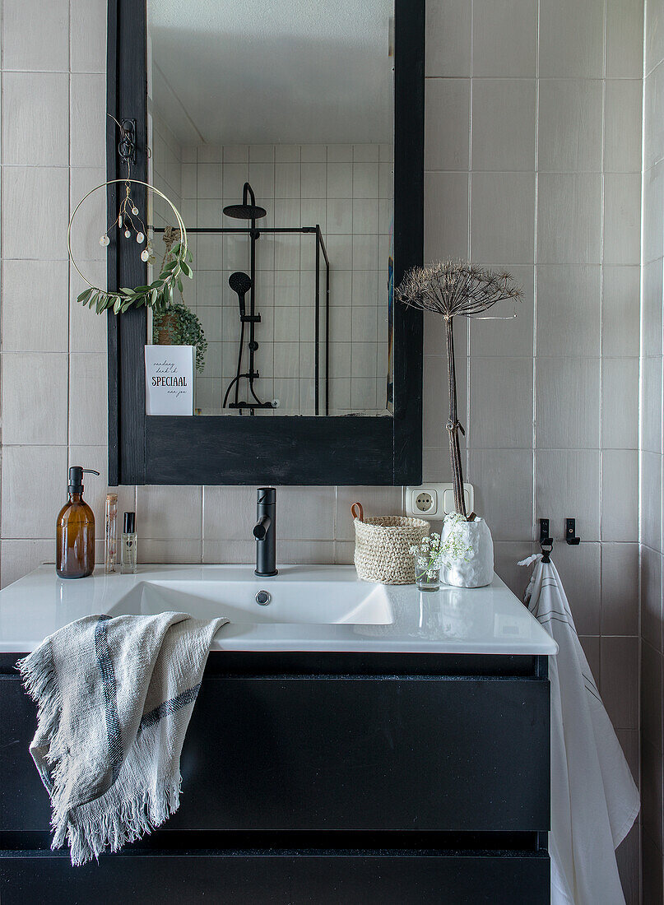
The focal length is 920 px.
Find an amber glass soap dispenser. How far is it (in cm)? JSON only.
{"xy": [75, 531], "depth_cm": 163.4}
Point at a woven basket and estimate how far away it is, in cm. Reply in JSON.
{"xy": [387, 546], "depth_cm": 161.8}
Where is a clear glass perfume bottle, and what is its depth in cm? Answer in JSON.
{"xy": [110, 534], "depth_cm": 169.6}
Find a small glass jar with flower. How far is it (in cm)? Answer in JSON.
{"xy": [438, 553], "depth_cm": 160.6}
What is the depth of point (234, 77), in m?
1.671
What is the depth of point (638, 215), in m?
1.737
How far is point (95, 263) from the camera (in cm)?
172.8
